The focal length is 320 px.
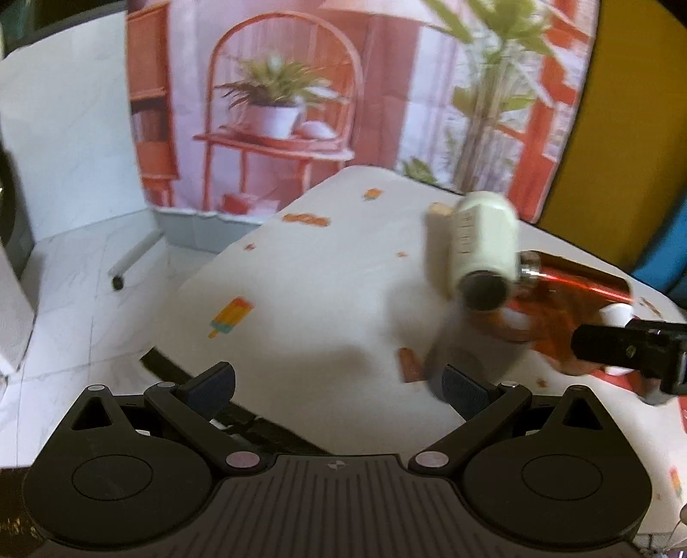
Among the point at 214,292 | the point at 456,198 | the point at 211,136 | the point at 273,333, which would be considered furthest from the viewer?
the point at 211,136

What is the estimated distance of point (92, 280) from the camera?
0.954 meters

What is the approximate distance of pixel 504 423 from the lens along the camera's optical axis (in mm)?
72

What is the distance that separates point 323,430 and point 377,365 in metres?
0.074

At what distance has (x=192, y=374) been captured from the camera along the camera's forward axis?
23.3 cm

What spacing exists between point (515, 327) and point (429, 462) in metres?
0.306

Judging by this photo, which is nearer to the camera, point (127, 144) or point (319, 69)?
point (319, 69)

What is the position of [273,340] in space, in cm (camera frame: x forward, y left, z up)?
(27.0, 5.6, -4.3)

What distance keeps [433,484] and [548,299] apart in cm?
34.9

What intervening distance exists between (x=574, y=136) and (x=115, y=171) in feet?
5.438

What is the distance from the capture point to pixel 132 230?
3.890 feet

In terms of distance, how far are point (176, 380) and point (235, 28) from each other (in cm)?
78.9

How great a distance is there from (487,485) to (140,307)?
1078 mm

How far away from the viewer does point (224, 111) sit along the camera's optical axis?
0.717 m

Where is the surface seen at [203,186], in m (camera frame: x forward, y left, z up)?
(0.889, 0.413, 0.318)

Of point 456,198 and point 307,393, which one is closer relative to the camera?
point 307,393

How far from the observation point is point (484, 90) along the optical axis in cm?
54.8

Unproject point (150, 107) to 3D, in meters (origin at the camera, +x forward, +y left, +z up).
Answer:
(0.725, 0.564, 0.546)

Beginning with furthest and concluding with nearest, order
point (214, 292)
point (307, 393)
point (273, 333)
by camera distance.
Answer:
point (214, 292) → point (273, 333) → point (307, 393)

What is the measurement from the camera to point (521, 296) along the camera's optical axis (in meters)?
0.334

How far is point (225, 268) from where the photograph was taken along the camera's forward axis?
0.328 metres

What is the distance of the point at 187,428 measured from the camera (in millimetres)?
70

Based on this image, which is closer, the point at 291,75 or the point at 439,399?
the point at 439,399
